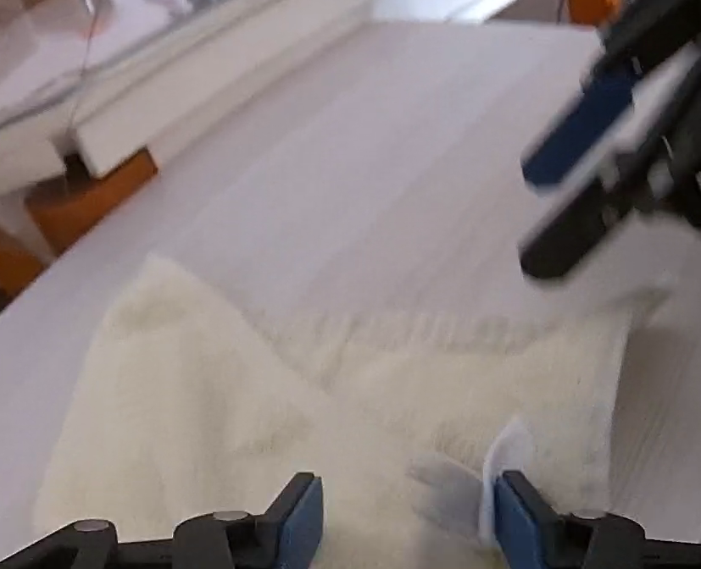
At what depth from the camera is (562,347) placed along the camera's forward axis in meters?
0.211

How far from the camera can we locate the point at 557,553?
93mm

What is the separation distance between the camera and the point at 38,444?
26.9 cm

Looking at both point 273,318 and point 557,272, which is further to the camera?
point 273,318

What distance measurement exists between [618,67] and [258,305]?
0.185m

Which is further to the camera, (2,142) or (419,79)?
(419,79)

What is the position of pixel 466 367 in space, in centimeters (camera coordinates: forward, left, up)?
(22.6, -4.2, -3.0)

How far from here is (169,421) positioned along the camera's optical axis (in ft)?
0.768

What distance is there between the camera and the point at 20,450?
0.885 feet

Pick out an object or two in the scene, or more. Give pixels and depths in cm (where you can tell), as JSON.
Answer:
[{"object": "cream towel", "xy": [317, 417], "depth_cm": 22.1}, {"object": "pale wooden table", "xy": [403, 131], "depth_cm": 37.8}, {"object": "small white label", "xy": [508, 452]}]

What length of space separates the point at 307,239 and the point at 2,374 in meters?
0.191

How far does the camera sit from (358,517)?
182 millimetres

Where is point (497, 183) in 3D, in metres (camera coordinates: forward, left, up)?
(0.310, -0.073, 0.051)

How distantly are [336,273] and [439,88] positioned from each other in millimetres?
185

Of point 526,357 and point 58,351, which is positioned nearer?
point 526,357

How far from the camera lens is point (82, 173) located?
0.413m

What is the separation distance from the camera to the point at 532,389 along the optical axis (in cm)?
20.3

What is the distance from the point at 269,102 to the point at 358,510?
1.192 feet
